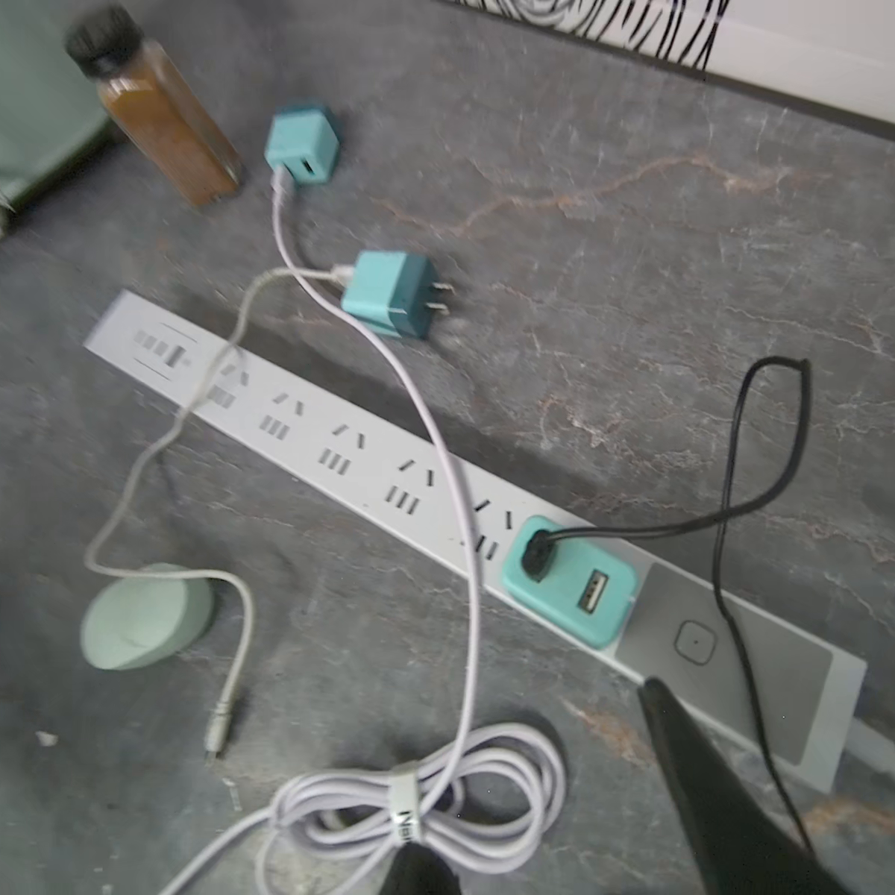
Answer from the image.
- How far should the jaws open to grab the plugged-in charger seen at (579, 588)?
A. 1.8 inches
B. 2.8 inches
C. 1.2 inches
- C. 1.2 inches
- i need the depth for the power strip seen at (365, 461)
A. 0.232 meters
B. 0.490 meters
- A. 0.232 meters
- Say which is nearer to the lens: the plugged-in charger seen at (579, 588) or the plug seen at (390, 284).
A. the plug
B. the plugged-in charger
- B. the plugged-in charger
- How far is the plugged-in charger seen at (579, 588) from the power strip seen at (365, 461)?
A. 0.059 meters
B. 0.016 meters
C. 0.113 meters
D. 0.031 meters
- C. 0.113 meters
